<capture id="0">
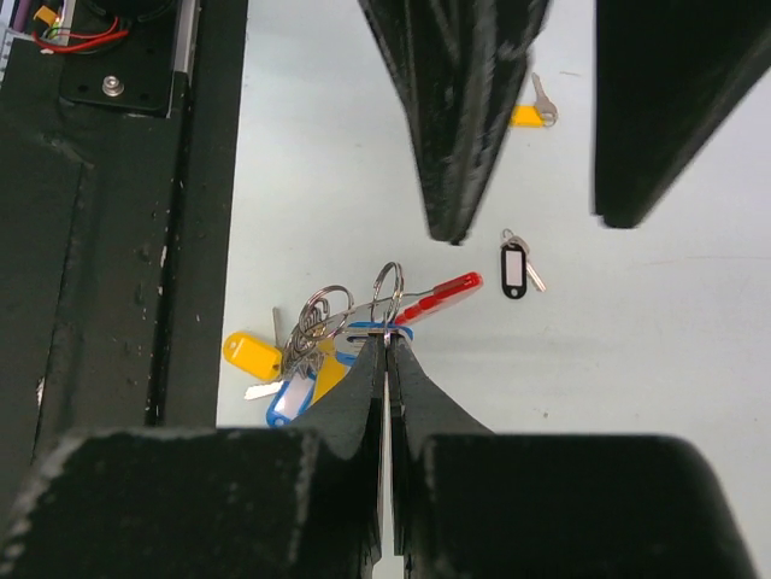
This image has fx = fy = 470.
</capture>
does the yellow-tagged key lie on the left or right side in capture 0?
Left.
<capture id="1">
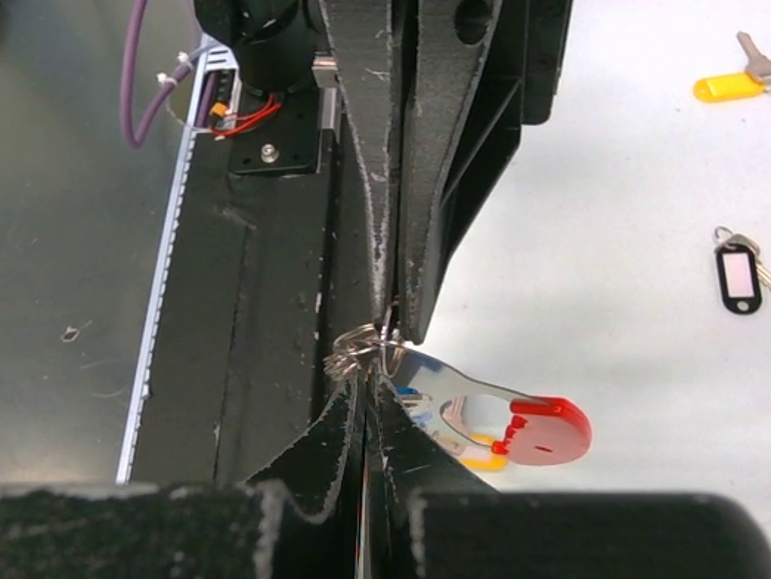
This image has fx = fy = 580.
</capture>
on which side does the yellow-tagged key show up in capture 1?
Right.
